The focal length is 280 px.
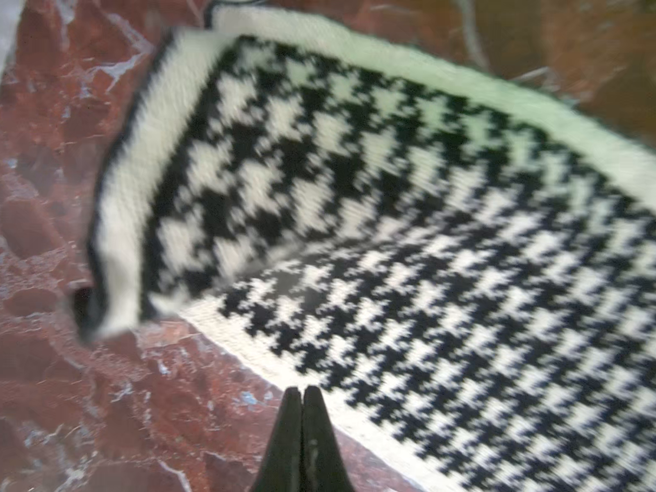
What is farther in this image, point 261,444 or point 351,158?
point 261,444

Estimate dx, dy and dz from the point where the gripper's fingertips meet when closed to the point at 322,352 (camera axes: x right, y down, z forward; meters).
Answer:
(0.005, 0.007, 0.063)

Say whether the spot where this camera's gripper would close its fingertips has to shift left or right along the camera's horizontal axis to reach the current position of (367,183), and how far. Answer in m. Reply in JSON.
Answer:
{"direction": "right", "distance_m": 0.026}

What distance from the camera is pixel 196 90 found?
0.403 feet

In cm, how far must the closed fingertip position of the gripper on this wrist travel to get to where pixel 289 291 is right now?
6.4

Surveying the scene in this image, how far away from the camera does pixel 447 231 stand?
0.139m

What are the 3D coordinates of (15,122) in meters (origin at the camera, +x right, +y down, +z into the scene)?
(-0.166, -0.061, 0.131)

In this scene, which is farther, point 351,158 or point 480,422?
point 480,422

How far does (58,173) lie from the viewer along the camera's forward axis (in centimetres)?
13.6

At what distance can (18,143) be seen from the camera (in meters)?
0.133

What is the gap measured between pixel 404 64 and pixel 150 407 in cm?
23.6

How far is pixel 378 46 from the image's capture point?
0.127 meters

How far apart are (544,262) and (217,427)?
20.7 cm

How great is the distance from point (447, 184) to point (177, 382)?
18.6cm

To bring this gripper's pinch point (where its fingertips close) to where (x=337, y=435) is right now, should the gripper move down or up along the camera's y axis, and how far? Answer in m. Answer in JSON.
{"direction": "down", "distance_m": 0.061}

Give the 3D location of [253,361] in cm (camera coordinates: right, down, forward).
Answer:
(-4.5, 6.4, 16.1)

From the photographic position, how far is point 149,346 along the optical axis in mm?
160

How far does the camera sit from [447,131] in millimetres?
129

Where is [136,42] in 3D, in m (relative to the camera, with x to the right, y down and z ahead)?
(-0.093, -0.092, 0.124)

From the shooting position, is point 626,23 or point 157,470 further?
point 157,470

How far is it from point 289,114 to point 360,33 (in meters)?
0.047

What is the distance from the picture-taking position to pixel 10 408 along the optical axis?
0.170 metres

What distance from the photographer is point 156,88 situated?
12.4 cm

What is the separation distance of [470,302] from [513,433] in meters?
0.080

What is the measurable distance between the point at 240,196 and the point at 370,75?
79 millimetres
